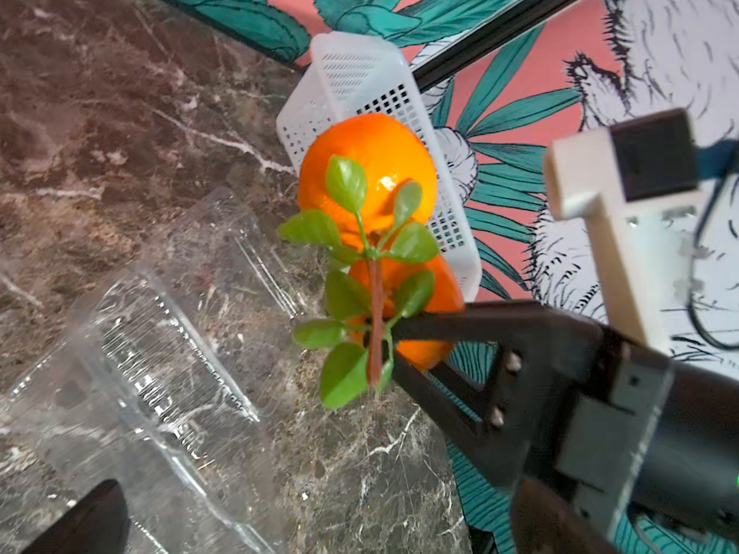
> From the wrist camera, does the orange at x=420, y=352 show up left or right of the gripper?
Right!
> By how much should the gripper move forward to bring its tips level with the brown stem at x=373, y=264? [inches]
Roughly 3.4in.
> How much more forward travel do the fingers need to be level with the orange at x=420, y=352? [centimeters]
The orange at x=420, y=352: 8.1cm.
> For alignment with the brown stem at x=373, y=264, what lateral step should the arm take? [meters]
It comes to 0.024m right.
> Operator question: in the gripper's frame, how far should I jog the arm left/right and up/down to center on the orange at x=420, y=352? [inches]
You'd move 1.9in right and 0.8in down.
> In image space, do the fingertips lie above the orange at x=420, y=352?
No.
